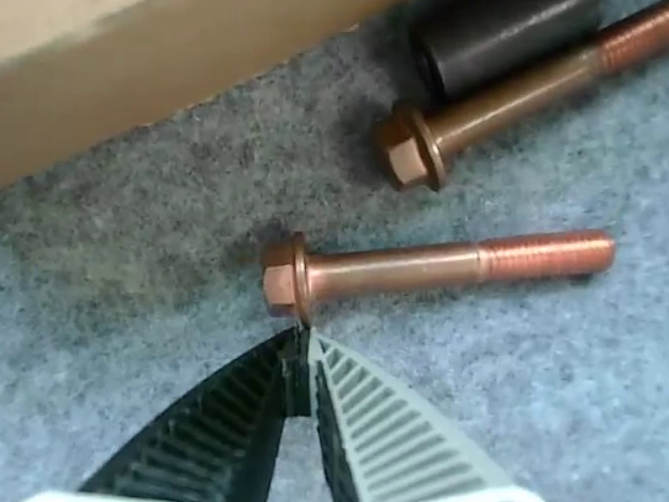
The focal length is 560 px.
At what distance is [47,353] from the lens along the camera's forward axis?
0.419 feet

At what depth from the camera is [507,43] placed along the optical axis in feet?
0.340

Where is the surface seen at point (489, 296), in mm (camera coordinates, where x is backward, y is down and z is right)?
(-122, 10, 34)

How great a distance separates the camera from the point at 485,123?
108mm

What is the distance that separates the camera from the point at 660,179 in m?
0.118

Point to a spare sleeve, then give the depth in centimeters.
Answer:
(509, 20), 10.3 centimeters

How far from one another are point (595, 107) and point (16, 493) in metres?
0.158

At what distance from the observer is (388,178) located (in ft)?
0.380

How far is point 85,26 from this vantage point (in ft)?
0.209

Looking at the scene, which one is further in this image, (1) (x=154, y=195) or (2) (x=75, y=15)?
(1) (x=154, y=195)

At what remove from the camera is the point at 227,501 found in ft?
0.264

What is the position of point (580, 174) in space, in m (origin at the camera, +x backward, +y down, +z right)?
(-0.119, -0.016, 0.052)

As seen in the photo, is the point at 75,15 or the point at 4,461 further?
the point at 4,461

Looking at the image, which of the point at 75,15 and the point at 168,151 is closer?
the point at 75,15

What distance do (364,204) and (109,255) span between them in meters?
0.058

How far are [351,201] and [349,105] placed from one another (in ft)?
0.067

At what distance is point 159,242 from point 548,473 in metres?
0.101

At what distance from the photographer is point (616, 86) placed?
4.61 inches
